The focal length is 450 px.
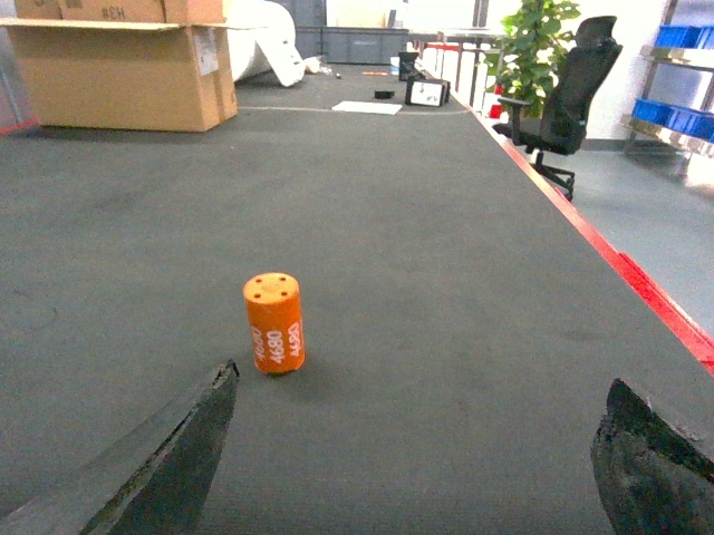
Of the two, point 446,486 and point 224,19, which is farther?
point 224,19

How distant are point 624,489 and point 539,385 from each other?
1.072 feet

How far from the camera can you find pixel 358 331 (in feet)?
1.47

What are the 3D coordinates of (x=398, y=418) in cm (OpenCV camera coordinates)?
(2.7, 11.2, 35.7)

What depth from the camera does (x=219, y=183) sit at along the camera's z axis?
0.84 meters

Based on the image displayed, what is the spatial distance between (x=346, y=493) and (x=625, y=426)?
25.6 centimetres

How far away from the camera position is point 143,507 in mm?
62

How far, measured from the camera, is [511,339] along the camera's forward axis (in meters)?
0.45

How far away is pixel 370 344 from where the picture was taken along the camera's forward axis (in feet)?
1.42

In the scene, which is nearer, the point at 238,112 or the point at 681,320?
the point at 681,320

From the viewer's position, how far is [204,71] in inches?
44.40

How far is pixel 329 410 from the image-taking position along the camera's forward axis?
14.27 inches

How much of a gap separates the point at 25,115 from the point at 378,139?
1.00 m

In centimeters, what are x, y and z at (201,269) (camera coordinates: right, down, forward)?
(-20.3, -1.1, 55.6)

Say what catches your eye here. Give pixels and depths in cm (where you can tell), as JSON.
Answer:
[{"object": "orange cap", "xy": [273, 323], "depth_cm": 36.3}, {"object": "steel shelf", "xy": [658, 134]}, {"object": "green plant", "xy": [534, 50]}, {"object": "black office chair", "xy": [563, 94]}]

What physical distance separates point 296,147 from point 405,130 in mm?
330

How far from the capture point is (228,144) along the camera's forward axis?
1.06 m

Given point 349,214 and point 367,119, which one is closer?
point 349,214
